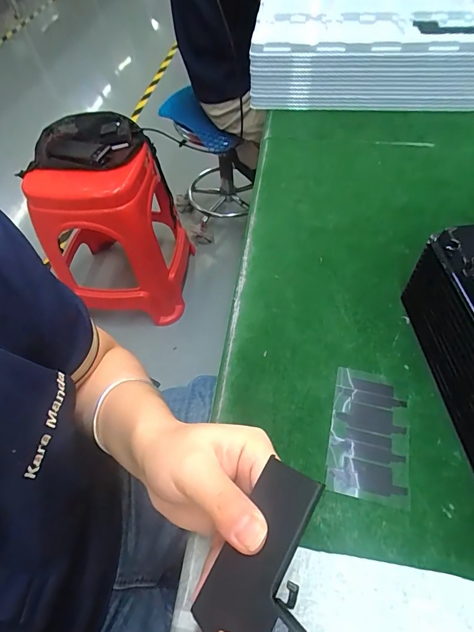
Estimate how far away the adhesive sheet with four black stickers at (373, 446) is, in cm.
27.3
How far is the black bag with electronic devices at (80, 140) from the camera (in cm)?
100.2
